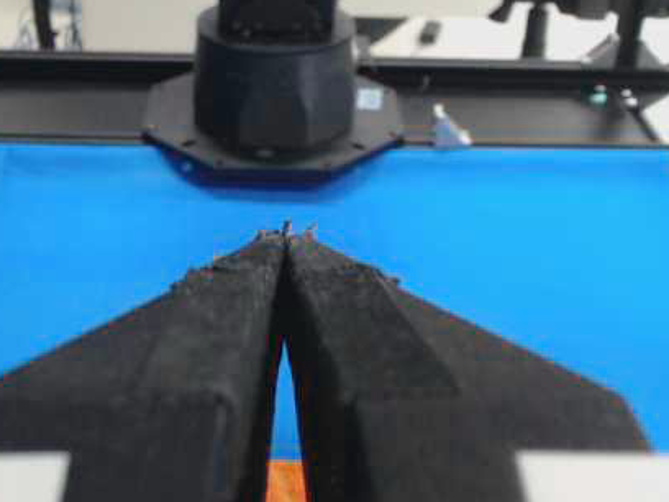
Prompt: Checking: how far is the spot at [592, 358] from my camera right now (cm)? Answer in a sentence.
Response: I'd say 12.8 cm.

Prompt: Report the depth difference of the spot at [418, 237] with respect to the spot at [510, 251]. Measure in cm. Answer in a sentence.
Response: The spot at [418, 237] is farther by 57.3 cm.

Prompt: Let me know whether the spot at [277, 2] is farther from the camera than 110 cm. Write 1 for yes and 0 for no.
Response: 0

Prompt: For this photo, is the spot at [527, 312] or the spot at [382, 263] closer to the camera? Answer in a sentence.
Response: Pretty sure it's the spot at [527, 312].

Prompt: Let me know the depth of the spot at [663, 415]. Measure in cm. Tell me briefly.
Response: 11.0 cm or so.

